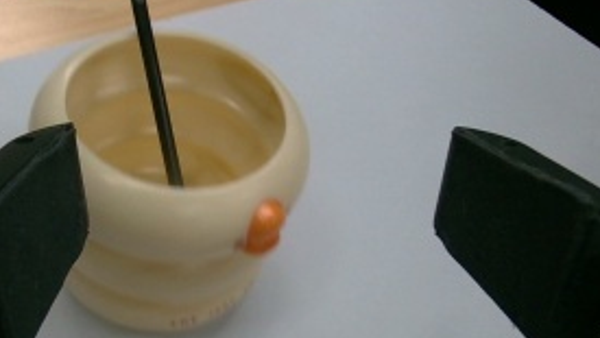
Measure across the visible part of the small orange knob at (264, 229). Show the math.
True span ≈ 1.9 cm
Endpoints: (255, 253), (276, 201)
Span in the image = sqrt((276 - 255)^2 + (253 - 201)^2) = 56 px
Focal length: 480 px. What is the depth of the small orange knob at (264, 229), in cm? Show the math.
Depth = focal length * true span / span in the image = 480 * 1.9 / 56 = 16.3 cm
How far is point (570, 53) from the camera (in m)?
0.459
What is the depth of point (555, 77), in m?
0.426
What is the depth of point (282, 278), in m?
0.249
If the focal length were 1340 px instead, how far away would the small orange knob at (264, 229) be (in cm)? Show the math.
Depth = focal length * true span / span in the image = 1340 * 1.9 / 56 = 45.5 cm
